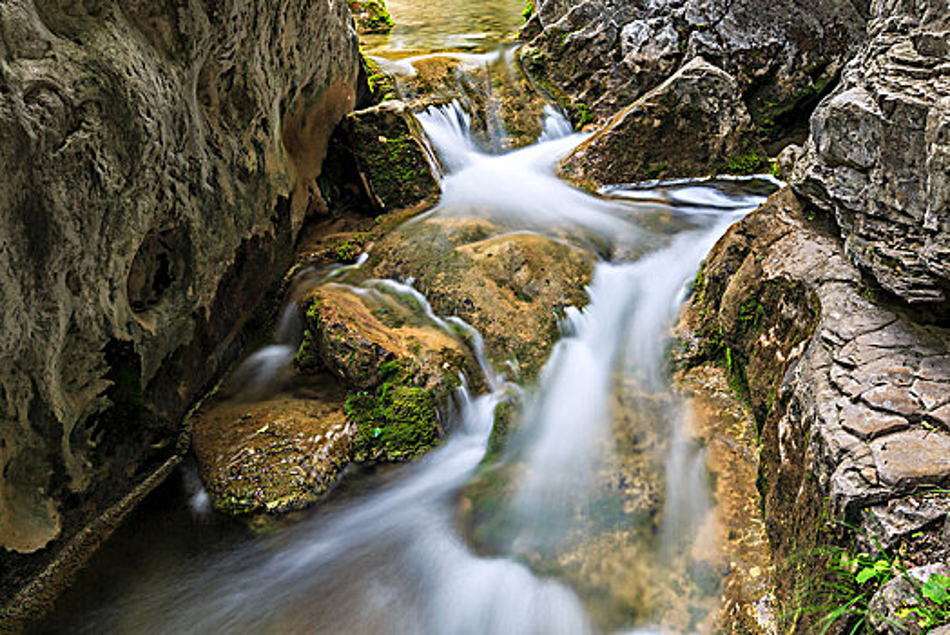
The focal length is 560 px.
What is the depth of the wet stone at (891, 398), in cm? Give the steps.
Endpoints: (860, 395), (922, 410)
Physical size ≈ 29.3 cm
Apparent size = sqrt((922 - 860)^2 + (410 - 395)^2) = 64 px
Depth = focal length * physical size / apparent size = 560 * 29.3 / 64 = 256.4 cm
